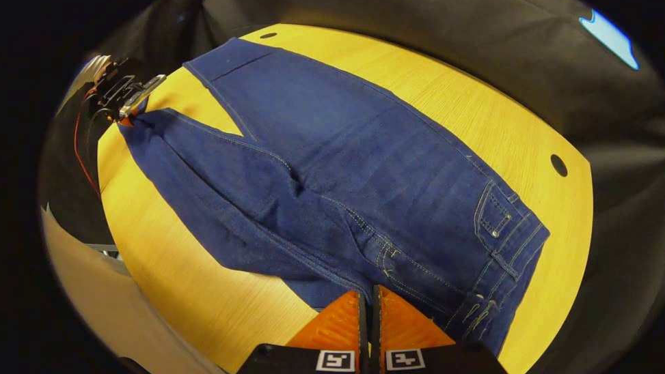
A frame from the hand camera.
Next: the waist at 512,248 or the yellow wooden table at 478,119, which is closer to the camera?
waist
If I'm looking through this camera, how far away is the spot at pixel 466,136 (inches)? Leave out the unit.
11.6
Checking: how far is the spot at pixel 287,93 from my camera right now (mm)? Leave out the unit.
333
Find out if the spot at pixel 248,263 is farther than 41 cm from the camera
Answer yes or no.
no
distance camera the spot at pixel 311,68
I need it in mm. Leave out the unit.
371
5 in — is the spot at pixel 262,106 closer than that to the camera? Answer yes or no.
no
